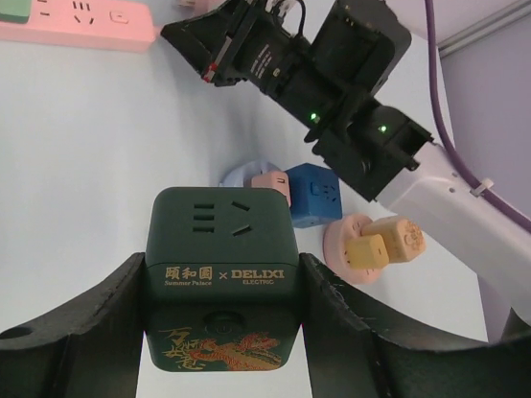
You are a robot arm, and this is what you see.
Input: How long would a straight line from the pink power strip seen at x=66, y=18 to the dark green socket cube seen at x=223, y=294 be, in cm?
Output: 33.8 centimeters.
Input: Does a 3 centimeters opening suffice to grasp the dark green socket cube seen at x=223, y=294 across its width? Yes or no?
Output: No.
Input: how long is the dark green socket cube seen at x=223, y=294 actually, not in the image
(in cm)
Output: 7.1 centimeters.
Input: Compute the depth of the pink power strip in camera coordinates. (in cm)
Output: 34.1 centimeters.
